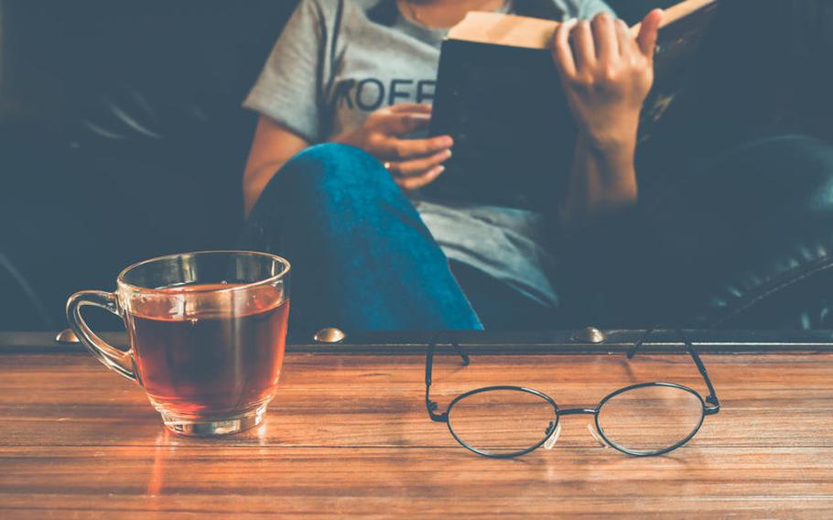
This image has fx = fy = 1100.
- camera range to the glass teacup: 48.7 cm
- the eyeglasses distance from lens: 51.5 cm
- the point at (298, 170)/the point at (5, 401) farther from lens: the point at (298, 170)
- sensor-to-point at (182, 360) distance: 49.0 cm
- camera range to the point at (334, 416): 52.9 cm
